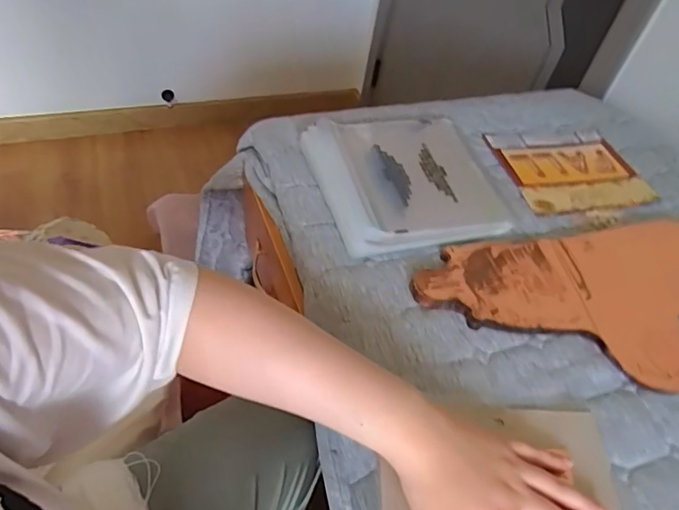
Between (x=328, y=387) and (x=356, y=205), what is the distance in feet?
0.819

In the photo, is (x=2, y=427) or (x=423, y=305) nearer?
(x=2, y=427)

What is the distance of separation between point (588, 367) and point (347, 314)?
238mm

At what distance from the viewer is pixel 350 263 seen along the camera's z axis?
537mm

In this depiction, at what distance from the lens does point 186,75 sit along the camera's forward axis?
72.55 inches

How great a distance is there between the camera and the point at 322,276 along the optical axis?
52.2 centimetres

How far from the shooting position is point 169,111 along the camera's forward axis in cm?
167.6

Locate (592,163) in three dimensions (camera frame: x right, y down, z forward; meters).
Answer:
(0.358, -0.130, 0.718)

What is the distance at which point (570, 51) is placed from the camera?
42.33 inches

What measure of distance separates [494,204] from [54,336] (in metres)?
0.499

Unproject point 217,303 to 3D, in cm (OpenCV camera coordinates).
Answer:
(-9.5, 3.8, 39.1)

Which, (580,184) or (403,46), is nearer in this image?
(580,184)

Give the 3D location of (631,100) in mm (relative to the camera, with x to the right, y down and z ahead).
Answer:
(564, -298, 977)

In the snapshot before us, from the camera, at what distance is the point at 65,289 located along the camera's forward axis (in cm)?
31.8

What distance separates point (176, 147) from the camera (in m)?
1.634

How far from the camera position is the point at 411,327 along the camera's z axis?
49.5 cm

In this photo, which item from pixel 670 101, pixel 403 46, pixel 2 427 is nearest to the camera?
pixel 2 427

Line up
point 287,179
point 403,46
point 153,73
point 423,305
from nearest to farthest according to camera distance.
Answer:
point 423,305 < point 287,179 < point 153,73 < point 403,46

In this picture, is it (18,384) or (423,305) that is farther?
(423,305)

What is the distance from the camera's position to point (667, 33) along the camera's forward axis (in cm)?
90.0

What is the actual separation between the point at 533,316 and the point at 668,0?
72.4 centimetres

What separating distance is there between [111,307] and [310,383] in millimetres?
150

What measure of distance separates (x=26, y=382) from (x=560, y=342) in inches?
17.91
